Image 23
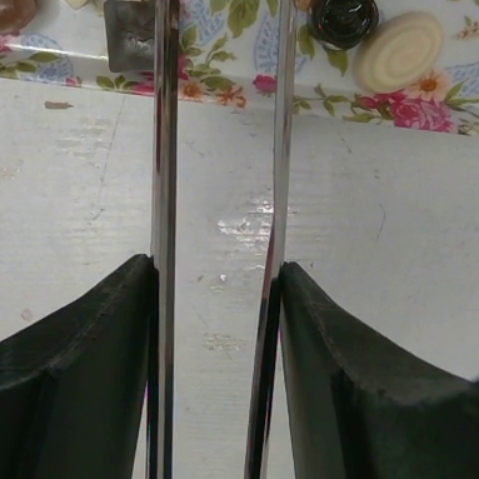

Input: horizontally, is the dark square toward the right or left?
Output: left
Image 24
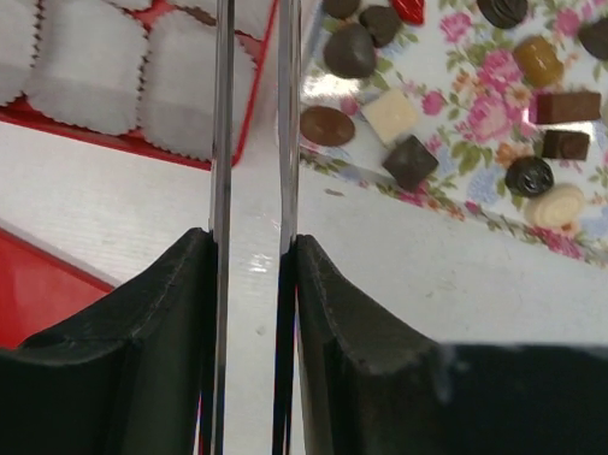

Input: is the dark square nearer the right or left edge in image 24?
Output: right
